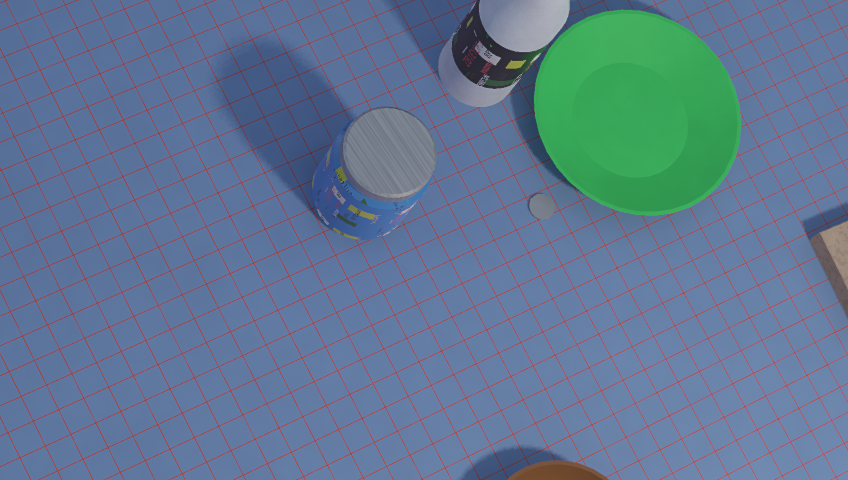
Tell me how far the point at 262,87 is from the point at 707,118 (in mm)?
343

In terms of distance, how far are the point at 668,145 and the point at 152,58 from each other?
1.301 ft

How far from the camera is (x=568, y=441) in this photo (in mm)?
1769

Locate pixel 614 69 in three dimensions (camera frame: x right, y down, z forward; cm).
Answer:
(14.6, -13.0, 186.1)

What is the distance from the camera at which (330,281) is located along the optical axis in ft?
5.77

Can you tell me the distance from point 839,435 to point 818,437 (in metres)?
0.02

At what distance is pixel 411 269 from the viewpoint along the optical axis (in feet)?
5.83

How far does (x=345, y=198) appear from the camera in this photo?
5.600 ft

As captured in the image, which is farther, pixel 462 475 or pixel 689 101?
pixel 689 101

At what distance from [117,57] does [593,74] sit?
36.2 cm

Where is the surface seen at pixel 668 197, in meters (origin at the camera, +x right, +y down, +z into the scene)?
(0.183, -0.032, 1.827)

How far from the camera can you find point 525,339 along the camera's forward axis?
178.3 cm

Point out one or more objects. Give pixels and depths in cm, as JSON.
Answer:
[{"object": "plate", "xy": [637, 112], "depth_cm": 185.5}, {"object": "jar", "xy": [374, 173], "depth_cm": 168.3}]

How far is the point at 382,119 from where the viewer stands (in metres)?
1.70

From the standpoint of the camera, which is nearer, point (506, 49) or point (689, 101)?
point (506, 49)

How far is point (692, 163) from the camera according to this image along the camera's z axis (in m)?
1.85

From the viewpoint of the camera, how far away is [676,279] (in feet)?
6.00

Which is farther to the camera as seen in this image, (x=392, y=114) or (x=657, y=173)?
(x=657, y=173)
